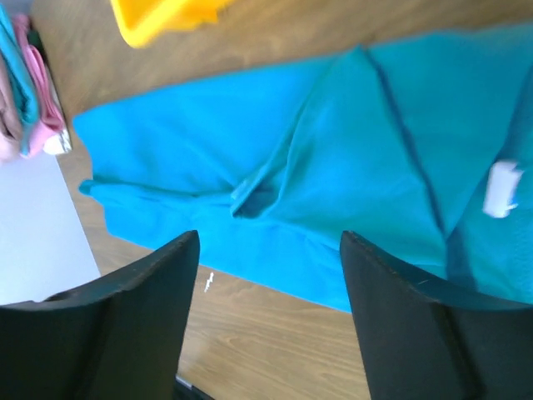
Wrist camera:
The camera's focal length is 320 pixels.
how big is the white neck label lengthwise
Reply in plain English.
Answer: Approximately 3.1 cm.
